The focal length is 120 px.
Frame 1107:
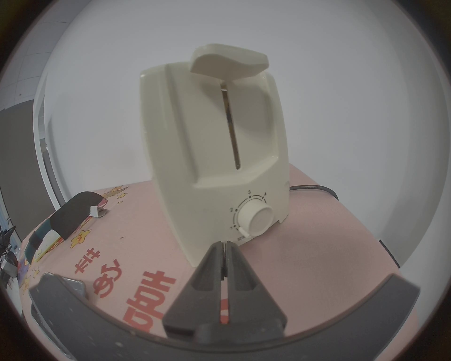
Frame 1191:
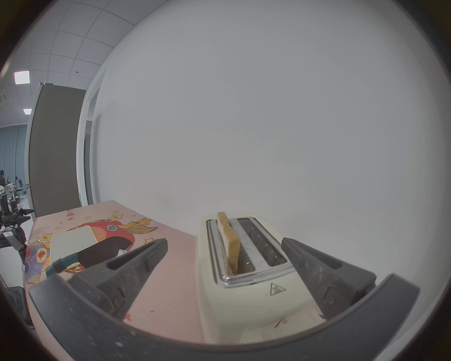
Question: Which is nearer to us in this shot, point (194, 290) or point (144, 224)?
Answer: point (194, 290)

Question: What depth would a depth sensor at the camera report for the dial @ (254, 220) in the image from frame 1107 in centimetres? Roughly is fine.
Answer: 9

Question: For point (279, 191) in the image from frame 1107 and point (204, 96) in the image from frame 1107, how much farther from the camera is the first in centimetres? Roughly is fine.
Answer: 5

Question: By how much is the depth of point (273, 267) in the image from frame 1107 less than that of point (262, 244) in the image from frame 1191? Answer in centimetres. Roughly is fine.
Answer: 7

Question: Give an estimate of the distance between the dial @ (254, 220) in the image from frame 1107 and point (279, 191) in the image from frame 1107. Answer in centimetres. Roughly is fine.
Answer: 5

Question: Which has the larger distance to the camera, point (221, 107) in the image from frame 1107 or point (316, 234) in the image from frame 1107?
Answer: point (316, 234) in the image from frame 1107

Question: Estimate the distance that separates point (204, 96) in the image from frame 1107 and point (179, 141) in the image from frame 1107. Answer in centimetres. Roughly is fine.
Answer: 3

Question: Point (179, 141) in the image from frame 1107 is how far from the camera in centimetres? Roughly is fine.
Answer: 7

